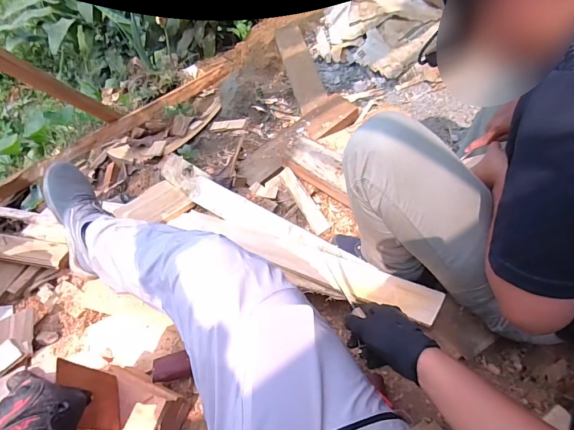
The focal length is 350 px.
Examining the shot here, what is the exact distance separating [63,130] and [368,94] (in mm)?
1621

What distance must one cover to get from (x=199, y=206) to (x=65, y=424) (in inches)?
29.41

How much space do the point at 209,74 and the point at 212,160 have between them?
0.688 metres

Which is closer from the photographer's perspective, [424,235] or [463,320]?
[424,235]

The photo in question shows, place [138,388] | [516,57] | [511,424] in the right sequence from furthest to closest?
[138,388]
[516,57]
[511,424]

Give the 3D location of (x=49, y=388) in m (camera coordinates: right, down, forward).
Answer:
(-0.297, 0.218, 0.442)

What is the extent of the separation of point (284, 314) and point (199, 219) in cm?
65.8

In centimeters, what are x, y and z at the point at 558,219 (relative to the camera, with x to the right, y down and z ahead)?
(30.2, 0.5, 39.3)

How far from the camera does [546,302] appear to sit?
1.444 ft

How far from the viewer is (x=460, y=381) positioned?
1.353 feet

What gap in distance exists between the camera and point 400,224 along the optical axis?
1.878 ft

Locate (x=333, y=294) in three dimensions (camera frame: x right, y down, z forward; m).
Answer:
(0.096, 0.165, 0.732)

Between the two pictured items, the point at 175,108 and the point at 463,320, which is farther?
the point at 175,108

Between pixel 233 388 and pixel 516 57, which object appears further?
pixel 516 57

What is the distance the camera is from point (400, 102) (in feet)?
4.367

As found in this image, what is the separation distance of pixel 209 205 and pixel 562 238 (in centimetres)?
85.1

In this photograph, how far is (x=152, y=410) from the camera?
60.0cm

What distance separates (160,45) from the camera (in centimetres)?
253.5

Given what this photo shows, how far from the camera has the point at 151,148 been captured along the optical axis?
4.612 ft

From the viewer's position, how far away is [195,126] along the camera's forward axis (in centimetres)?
150.7

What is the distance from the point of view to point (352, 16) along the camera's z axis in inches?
60.64

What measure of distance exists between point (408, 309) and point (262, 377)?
1.160 ft

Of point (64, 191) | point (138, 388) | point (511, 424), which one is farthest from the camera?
point (64, 191)
